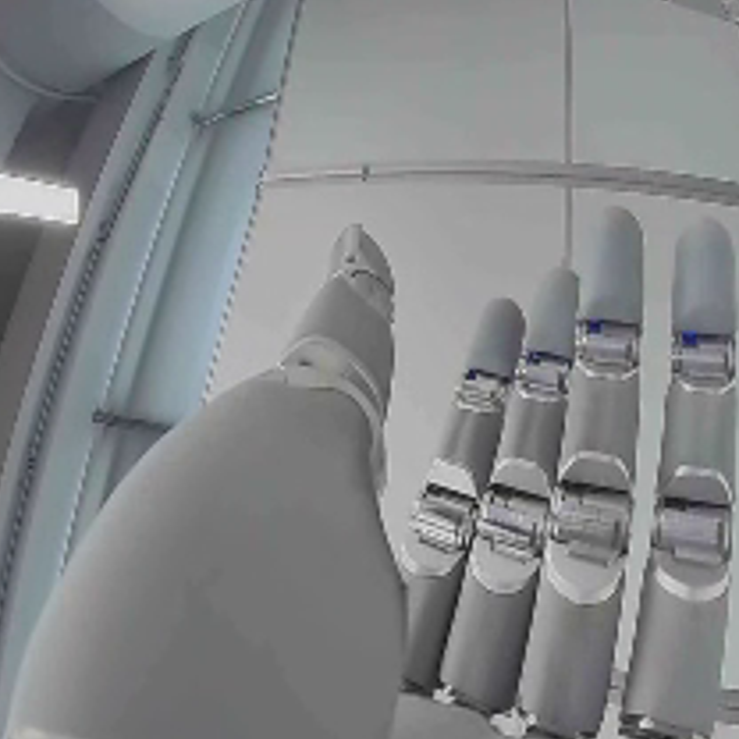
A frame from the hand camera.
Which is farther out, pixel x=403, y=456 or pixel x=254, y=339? pixel x=254, y=339
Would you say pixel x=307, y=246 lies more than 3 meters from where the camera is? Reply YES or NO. NO.
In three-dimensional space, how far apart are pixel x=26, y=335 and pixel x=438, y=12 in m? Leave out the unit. 1.70
